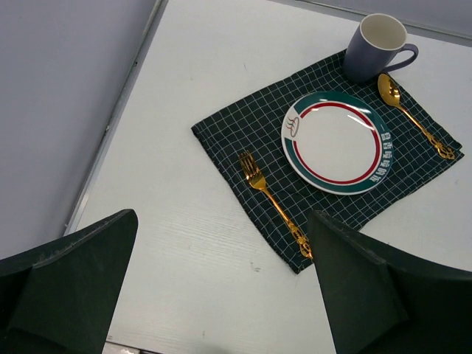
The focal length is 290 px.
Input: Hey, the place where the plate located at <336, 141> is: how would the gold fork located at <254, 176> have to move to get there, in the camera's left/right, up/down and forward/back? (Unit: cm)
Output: 14.8 centimeters to the right, 6.2 centimeters up and 2.8 centimeters forward
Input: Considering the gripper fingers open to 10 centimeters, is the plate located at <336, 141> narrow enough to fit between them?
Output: no
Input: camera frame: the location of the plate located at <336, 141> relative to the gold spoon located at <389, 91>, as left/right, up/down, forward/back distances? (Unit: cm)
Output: 11.1 centimeters to the left, 9.9 centimeters down and 2.8 centimeters back
